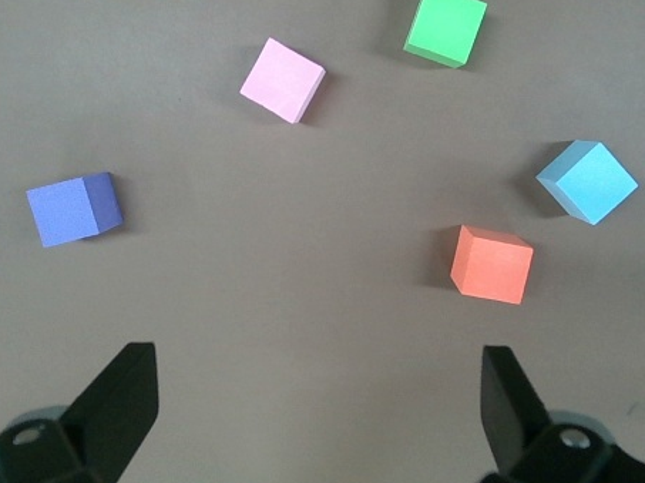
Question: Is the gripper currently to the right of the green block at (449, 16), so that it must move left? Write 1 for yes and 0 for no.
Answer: 0

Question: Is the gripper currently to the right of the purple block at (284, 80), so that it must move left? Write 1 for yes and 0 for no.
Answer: 1

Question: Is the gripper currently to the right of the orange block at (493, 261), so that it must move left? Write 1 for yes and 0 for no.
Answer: 0

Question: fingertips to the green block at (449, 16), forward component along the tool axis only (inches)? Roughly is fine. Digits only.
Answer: 15

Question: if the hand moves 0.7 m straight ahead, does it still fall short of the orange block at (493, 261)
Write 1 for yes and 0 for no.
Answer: 0

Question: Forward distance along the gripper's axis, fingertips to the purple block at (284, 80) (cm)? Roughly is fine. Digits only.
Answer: 39

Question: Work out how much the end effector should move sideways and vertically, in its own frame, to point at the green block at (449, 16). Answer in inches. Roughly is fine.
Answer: 4 to the right and 7 up

